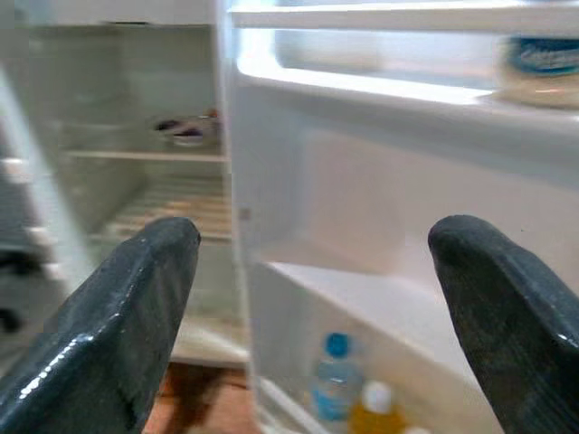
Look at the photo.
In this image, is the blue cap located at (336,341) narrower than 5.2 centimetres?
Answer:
Yes.
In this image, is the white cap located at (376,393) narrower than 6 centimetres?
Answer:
Yes.
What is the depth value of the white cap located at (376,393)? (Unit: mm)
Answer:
It's 412 millimetres away.
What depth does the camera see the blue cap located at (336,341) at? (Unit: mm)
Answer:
Looks like 453 millimetres.
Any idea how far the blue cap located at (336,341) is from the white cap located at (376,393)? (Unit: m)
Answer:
approx 0.072 metres
